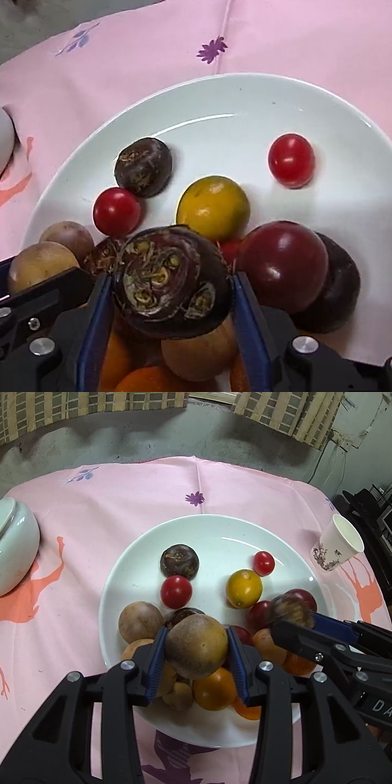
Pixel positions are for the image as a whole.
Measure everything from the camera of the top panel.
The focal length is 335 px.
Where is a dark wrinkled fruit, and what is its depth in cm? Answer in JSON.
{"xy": [170, 279], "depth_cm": 10.6}
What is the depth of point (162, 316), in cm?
10.3
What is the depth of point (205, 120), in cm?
23.0
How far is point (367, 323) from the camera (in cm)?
13.5
